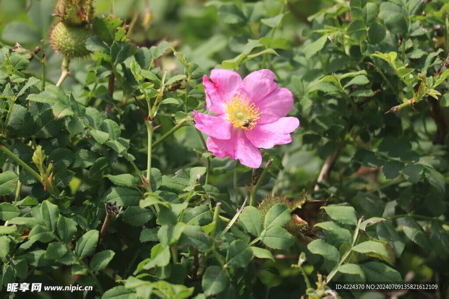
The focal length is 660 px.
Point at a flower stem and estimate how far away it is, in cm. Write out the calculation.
Location: (149, 150)
Opposite edges: (148, 120), (149, 191)
Apparent size = sqrt((149 - 148)^2 + (191 - 120)^2) = 71 px
True size: about 3.7 cm
Depth = focal length * true size / apparent size = 660 * 3.7 / 71 = 34.4 cm
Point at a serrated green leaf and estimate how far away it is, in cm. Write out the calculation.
Location: (380, 273)
Opposite edges: (361, 267), (401, 279)
Apparent size = sqrt((401 - 361)^2 + (279 - 267)^2) = 42 px
True size: about 2.0 cm
Depth = focal length * true size / apparent size = 660 * 2.0 / 42 = 31.4 cm
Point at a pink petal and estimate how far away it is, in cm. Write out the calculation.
Location: (272, 132)
Opposite edges: (249, 139), (299, 124)
Apparent size = sqrt((299 - 249)^2 + (139 - 124)^2) = 52 px
True size: about 2.9 cm
Depth = focal length * true size / apparent size = 660 * 2.9 / 52 = 36.8 cm
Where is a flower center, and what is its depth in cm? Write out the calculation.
Location: (242, 113)
Opposite edges: (225, 102), (256, 123)
Apparent size = sqrt((256 - 225)^2 + (123 - 102)^2) = 37 px
True size: about 2.1 cm
Depth = focal length * true size / apparent size = 660 * 2.1 / 37 = 37.5 cm
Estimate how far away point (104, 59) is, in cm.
38.7
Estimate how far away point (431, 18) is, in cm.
39.3
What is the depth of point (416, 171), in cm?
36.3
